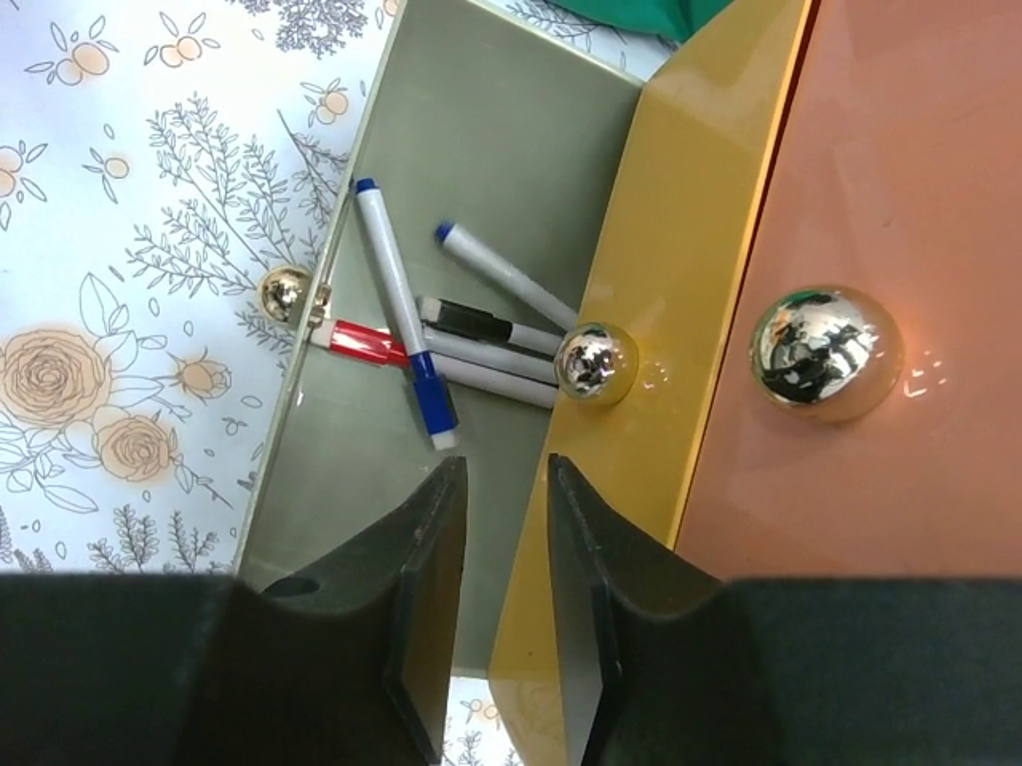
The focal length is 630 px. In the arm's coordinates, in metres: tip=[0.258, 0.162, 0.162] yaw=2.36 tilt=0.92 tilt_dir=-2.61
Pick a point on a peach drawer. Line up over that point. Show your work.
Peach drawer: pixel (896, 190)
Where the gripper would land: (420, 438)
Gap right in the picture ≈ 0.050 m
Gap up in the picture ≈ 0.052 m
Picture right, in the arm's axes = (cos(yaw), sin(yaw)) = (cos(2.36), sin(2.36)) = (-0.710, 0.704)
Picture up, in the arm's axes = (-sin(yaw), cos(yaw)) = (-0.704, -0.710)
Move = gap right · picture right + gap up · picture up = 0.050 · (-0.710, 0.704) + 0.052 · (-0.704, -0.710) = (-0.072, -0.002) m
New position = tip + move = (0.258, 0.162) + (-0.072, -0.002) = (0.186, 0.160) m
Length of the move = √((-0.072)² + (-0.002)²) = 0.072 m
Lined up before moving (within 0.02 m)? 0.072 ≥ 0.02, so no
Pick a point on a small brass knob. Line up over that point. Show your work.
Small brass knob: pixel (824, 351)
Where the gripper would land: (420, 438)
Gap right in the picture ≈ 0.031 m
Gap up in the picture ≈ 0.024 m
Picture right, in the arm's axes = (cos(yaw), sin(yaw)) = (cos(2.36), sin(2.36)) = (-0.710, 0.704)
Picture up, in the arm's axes = (-sin(yaw), cos(yaw)) = (-0.704, -0.710)
Move = gap right · picture right + gap up · picture up = 0.031 · (-0.710, 0.704) + 0.024 · (-0.704, -0.710) = (-0.039, 0.005) m
New position = tip + move = (0.258, 0.162) + (-0.039, 0.005) = (0.219, 0.167) m
Length of the move = √((-0.039)² + 0.005²) = 0.039 m
Lined up before moving (within 0.02 m)? 0.039 ≥ 0.02, so no
